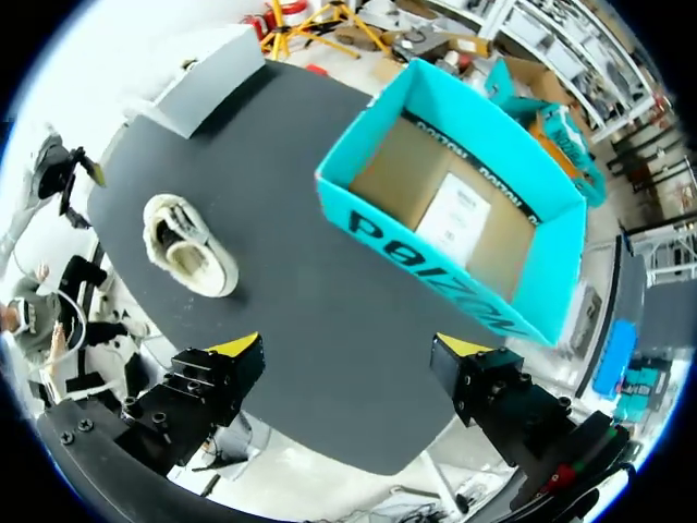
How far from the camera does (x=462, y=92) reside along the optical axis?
270mm

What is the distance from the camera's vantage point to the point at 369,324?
14.30 inches

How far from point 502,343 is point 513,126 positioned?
0.40 metres

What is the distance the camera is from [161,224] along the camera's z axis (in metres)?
0.30

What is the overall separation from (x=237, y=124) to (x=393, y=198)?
366 mm

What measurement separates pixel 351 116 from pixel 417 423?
2.032 feet

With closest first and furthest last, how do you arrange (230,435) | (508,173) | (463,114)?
(463,114) → (508,173) → (230,435)

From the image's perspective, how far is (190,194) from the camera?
37.0 centimetres

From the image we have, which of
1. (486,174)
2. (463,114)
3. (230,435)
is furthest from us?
(230,435)

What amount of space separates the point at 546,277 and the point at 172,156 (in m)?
0.82

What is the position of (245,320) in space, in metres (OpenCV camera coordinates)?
(-0.179, 0.105, 0.353)

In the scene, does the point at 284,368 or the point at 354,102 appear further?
the point at 354,102

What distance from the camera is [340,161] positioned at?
0.26 m

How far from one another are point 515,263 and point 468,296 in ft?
0.70

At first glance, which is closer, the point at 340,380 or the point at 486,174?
the point at 340,380

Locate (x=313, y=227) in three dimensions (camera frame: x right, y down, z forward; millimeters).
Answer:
(-63, -52, 375)

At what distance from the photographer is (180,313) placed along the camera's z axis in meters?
0.34

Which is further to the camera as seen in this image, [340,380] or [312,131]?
[312,131]

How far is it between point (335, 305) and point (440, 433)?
0.35m

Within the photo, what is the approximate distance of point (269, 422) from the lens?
1.100 ft

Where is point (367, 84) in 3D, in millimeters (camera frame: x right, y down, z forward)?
(113, -1217, 1273)

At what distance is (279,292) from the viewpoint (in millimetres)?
361

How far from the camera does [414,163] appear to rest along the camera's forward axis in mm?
394
